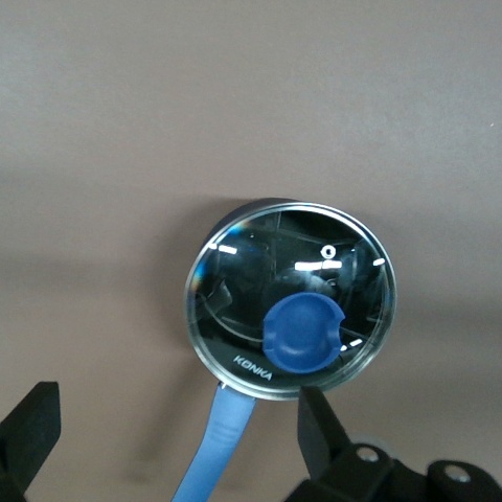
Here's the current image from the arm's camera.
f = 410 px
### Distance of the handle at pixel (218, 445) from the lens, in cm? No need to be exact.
36 cm

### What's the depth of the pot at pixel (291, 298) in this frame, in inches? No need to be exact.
11 in

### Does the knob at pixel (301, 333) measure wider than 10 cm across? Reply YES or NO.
NO

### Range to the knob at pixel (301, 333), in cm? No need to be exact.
29 cm

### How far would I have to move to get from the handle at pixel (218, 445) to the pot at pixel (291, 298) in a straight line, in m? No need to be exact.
0.17 m

